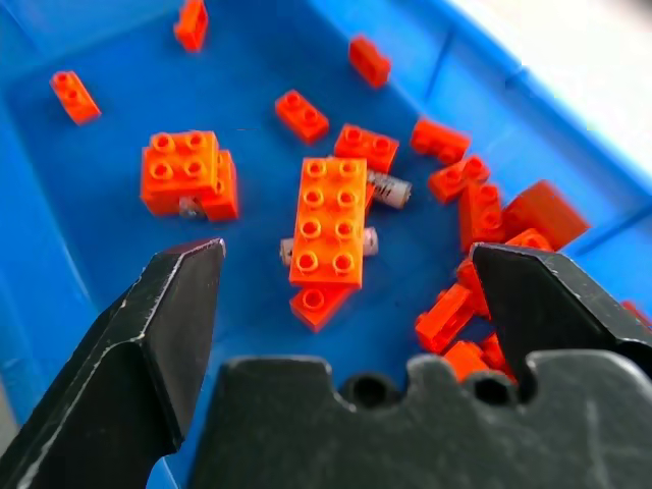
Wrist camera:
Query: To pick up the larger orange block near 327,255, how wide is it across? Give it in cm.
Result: Around 2.9 centimetres across.
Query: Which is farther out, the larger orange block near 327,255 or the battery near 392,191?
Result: The battery lies farther out.
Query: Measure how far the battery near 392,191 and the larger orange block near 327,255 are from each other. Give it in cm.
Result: approx 5.7 centimetres
